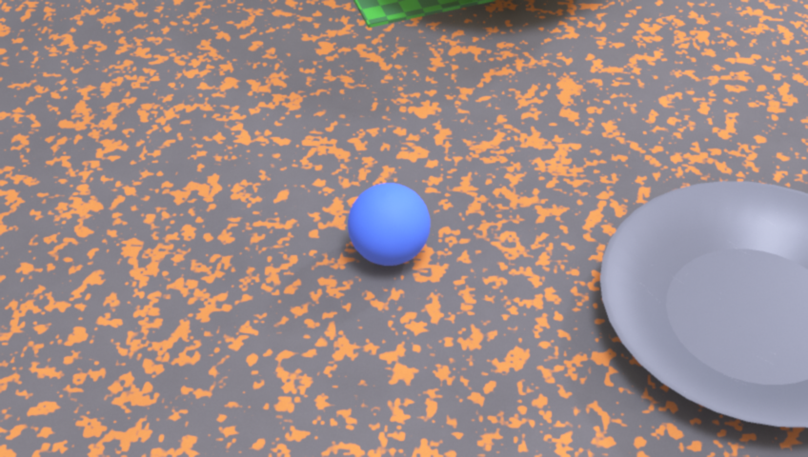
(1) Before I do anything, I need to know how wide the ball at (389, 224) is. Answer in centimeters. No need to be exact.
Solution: 4
